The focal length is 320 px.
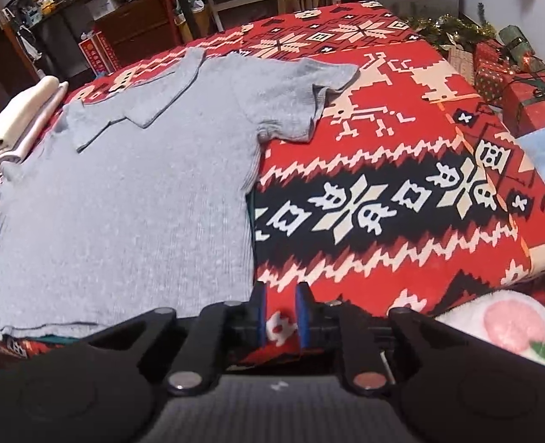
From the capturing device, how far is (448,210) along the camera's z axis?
21.9 centimetres

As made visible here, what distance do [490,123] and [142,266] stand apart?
1.199ft

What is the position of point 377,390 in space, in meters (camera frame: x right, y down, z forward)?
(0.021, 0.034, 0.054)

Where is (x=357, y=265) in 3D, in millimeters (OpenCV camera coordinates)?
(60, 31, 216)

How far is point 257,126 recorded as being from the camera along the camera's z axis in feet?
1.041

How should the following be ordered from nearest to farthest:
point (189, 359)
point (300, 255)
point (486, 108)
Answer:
point (189, 359), point (300, 255), point (486, 108)

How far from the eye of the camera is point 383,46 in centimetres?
38.5

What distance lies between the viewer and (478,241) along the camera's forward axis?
0.197 m

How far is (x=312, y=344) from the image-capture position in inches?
3.70

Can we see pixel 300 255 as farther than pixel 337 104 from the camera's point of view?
No

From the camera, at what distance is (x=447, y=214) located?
0.713ft

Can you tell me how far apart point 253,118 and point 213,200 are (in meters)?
0.110

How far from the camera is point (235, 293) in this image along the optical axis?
22.4 centimetres

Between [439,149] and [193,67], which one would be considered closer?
[439,149]

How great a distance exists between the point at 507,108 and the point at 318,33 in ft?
2.823

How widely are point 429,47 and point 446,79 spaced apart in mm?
95

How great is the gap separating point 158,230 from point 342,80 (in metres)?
0.267

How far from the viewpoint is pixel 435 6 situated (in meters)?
1.344

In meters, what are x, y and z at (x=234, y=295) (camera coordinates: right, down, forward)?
(-0.027, 0.053, 0.223)

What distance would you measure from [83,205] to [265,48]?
36.4 cm

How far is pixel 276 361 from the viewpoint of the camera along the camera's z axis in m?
0.197

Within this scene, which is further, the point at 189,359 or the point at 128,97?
the point at 128,97

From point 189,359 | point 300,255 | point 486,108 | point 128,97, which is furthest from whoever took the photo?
point 128,97
